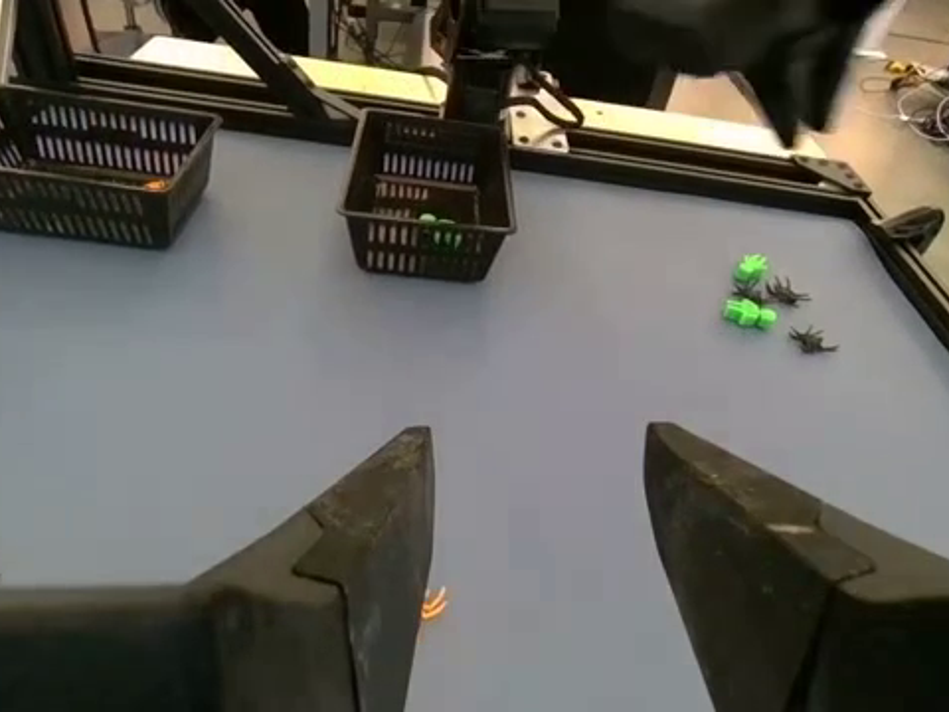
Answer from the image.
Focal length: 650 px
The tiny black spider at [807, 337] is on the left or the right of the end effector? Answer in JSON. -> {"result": "right"}
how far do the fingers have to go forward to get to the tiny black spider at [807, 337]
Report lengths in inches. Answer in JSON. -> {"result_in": 13.0}
